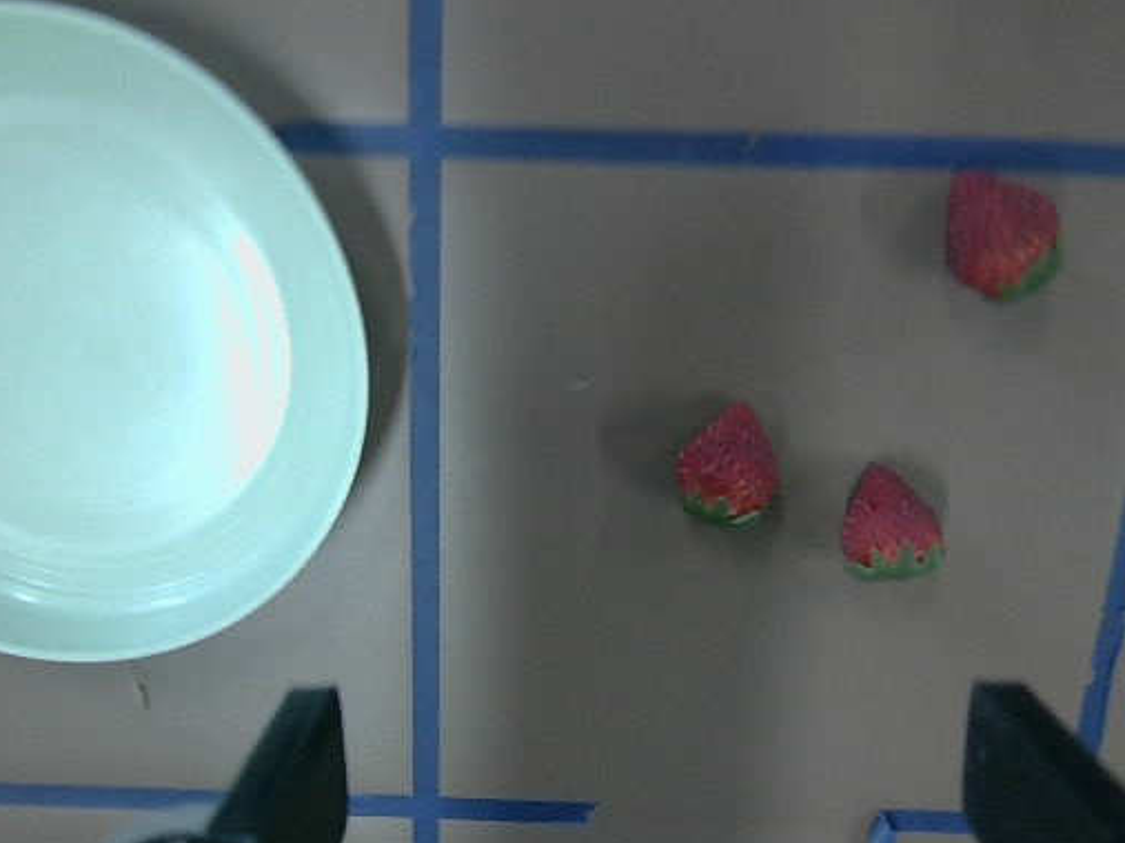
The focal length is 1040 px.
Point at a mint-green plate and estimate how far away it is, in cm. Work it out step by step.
Position in the image: (107, 351)
Edge pixels: (107, 21), (107, 657)
Apparent size = 657 - 21 = 636 px
True size ≈ 19.5 cm
Depth = focal length × true size / apparent size = 1040 × 19.5 / 636 = 31.9 cm
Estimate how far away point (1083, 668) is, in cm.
36.4
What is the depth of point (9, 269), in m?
0.322
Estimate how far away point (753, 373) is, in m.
0.333
